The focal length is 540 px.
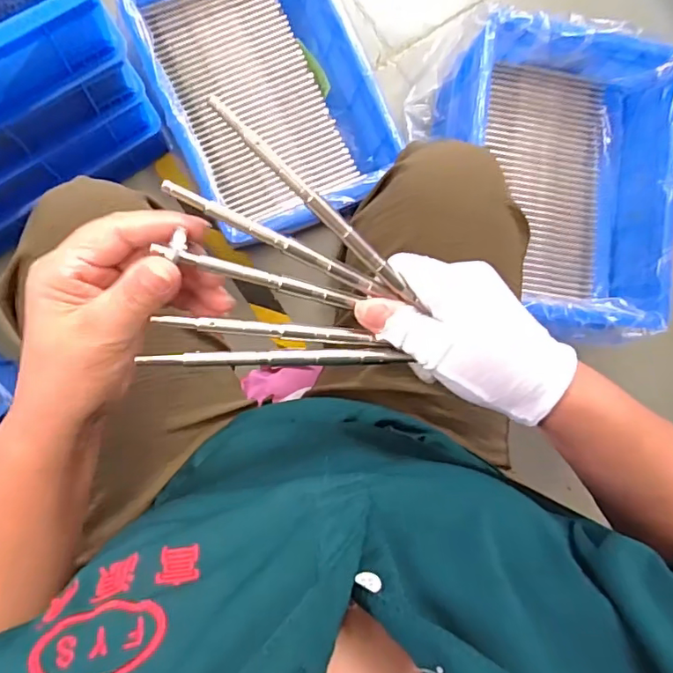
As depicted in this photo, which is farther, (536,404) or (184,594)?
(536,404)

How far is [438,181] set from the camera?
43.5cm

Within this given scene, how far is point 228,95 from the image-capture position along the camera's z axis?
31.68 inches

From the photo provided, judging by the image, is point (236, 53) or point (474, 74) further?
point (236, 53)

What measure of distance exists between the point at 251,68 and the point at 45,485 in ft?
2.364

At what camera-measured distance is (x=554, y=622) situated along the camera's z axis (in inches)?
8.25

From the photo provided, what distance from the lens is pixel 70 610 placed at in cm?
21.8

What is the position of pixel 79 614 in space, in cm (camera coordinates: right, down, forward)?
(-10.2, 11.0, 21.6)

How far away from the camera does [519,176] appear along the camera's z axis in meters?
0.827

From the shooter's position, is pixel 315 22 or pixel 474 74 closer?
pixel 474 74

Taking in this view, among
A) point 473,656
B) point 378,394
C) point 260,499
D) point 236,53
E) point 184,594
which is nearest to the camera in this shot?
point 473,656

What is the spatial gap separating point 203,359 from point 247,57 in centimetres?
69.1

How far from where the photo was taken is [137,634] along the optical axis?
0.675 ft

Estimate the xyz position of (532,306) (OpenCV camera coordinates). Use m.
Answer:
(0.261, -0.041, 0.733)

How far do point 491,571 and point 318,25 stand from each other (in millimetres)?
858

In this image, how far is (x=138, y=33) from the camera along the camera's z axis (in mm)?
727

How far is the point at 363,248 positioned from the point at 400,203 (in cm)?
18.4

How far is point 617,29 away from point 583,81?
87 millimetres

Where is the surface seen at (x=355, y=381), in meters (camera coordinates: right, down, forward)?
(0.017, 0.041, 0.500)

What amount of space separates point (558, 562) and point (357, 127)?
783mm

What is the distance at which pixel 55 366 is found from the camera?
10.27 inches

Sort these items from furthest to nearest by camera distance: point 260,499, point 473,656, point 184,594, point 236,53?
point 236,53, point 260,499, point 184,594, point 473,656

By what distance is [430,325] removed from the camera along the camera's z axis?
0.983 ft
